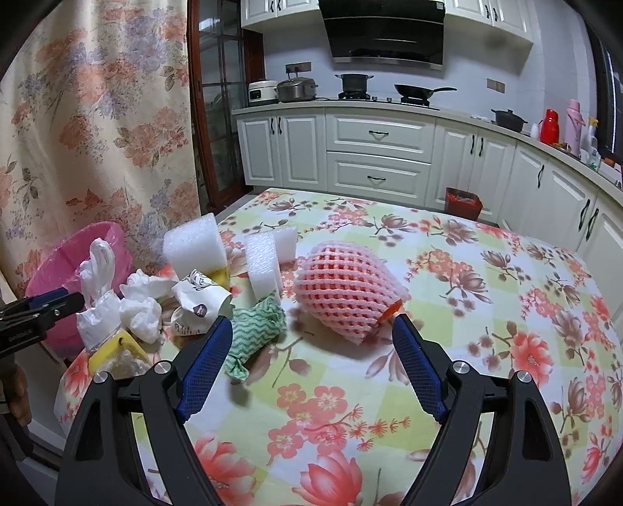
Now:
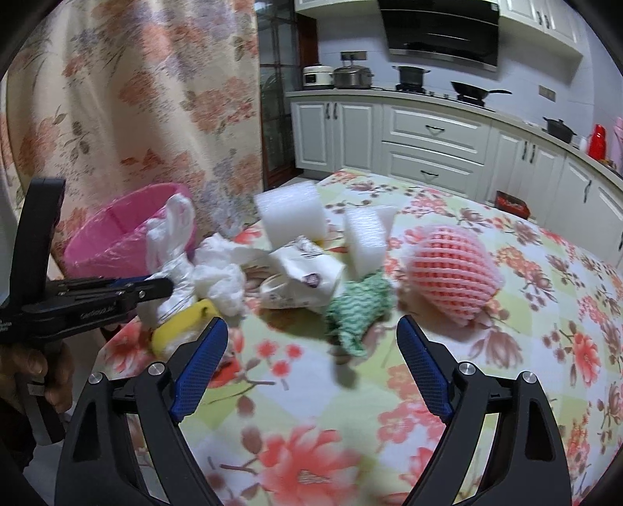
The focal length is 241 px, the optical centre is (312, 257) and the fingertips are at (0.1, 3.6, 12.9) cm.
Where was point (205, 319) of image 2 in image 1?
[122, 348]
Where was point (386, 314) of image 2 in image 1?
[280, 335]
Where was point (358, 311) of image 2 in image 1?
[240, 336]
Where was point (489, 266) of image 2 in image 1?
[380, 281]
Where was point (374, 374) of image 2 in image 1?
[265, 393]
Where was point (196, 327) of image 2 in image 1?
[115, 355]
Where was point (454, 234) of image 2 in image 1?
[337, 253]
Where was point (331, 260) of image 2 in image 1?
[218, 290]
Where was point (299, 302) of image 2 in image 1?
[194, 330]
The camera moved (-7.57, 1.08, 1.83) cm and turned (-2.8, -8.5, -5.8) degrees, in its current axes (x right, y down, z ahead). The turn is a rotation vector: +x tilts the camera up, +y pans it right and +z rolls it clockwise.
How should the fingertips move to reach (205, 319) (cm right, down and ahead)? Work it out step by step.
Match in image 1: (122, 348)
Lens distortion: too large to triangulate
Estimated depth ≈ 16.9 cm
Right of the camera ≈ -8.3 cm
Down from the camera ≈ 4.8 cm
From the fingertips = (right, down, depth) - fingertips = (-8.3, 4.8, 16.9) - (0.1, 3.6, 12.9) = (-8.4, 1.2, 4.0) cm
Between the fingers? no
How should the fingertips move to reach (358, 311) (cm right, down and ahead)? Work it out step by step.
Match in image 1: (240, 336)
Lens distortion: too large to triangulate
Estimated depth ≈ 18.7 cm
Right of the camera ≈ 3.7 cm
Down from the camera ≈ 4.3 cm
From the fingertips = (right, down, depth) - fingertips = (3.7, 4.3, 18.7) - (0.1, 3.6, 12.9) = (3.6, 0.7, 5.8) cm
Between the fingers? no
